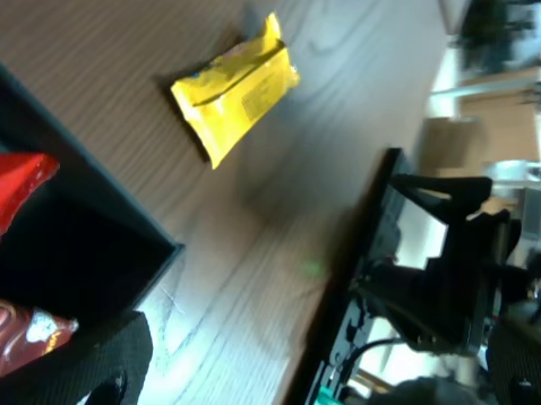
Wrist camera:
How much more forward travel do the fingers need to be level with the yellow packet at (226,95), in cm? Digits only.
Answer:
19.4
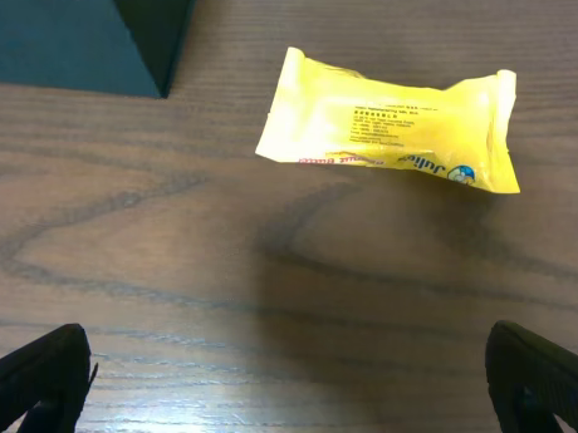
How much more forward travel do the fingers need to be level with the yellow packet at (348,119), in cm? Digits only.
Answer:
13.1
